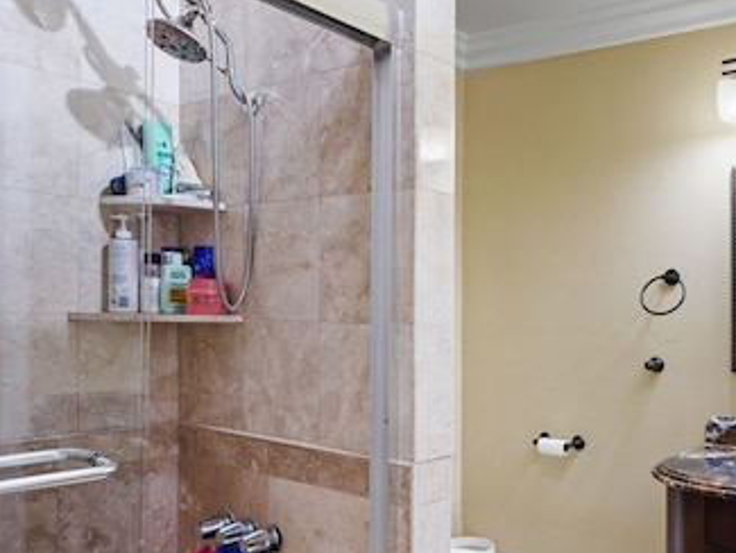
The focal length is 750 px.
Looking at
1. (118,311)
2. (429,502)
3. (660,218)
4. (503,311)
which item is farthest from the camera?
(503,311)

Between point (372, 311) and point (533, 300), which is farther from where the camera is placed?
point (533, 300)

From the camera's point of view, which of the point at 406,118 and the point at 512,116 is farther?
the point at 512,116

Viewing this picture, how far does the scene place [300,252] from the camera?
6.23 feet

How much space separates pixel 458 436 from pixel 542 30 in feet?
5.76

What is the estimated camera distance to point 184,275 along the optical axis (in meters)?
2.11

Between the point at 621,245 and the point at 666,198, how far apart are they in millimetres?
248

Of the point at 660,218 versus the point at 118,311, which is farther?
the point at 660,218

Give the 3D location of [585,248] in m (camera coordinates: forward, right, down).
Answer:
(2.90, 0.87, -0.11)

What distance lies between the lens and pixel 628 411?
272 cm

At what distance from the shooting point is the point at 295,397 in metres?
1.87

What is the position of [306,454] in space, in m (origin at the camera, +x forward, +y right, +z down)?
(1.82, -0.14, 0.43)

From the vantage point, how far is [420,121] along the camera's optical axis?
5.41 ft

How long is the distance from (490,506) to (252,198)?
1.83 metres

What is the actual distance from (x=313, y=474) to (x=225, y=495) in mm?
369

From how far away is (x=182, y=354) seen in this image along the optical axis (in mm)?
2225

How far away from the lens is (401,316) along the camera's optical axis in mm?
1630

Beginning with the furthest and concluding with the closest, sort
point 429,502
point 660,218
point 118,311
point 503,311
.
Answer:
1. point 503,311
2. point 660,218
3. point 118,311
4. point 429,502

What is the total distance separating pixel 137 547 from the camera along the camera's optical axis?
206cm

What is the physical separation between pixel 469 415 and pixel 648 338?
36.3 inches

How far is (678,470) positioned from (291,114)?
4.81 feet

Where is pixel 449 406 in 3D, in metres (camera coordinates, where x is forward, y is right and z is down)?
(1.66, 0.18, 0.29)

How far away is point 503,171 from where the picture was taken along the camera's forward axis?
10.5 ft
